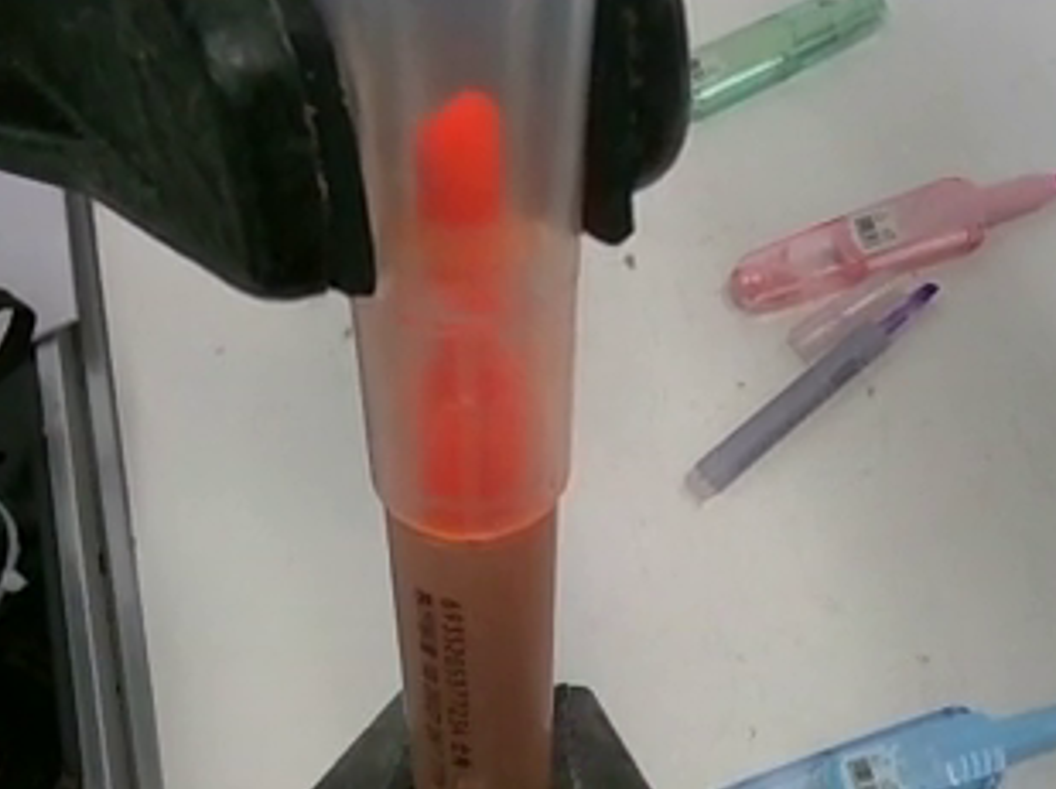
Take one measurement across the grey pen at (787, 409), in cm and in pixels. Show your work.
Actual span ≈ 10.6 cm
Edges: (690, 492), (935, 284)
Span in the image = sqrt((935 - 690)^2 + (492 - 284)^2) = 321 px
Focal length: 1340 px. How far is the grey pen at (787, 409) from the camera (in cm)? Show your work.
Depth = focal length * actual span / span in the image = 1340 * 10.6 / 321 = 44.2 cm
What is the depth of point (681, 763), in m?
0.40
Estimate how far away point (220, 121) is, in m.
0.06
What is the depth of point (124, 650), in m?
0.48
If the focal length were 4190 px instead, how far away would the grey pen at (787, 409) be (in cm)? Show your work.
Depth = focal length * actual span / span in the image = 4190 * 10.6 / 321 = 138.4 cm
